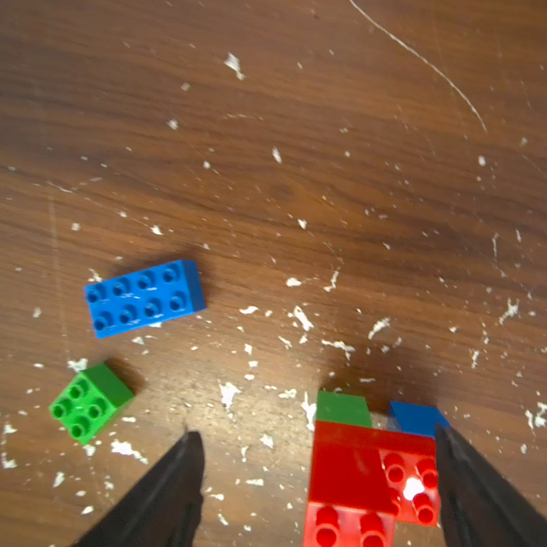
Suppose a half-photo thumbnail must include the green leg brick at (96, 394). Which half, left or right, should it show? left
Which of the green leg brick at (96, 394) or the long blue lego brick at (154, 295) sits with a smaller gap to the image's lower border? the green leg brick
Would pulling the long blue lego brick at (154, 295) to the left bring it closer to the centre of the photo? no
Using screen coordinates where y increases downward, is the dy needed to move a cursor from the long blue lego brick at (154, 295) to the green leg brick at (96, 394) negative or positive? positive
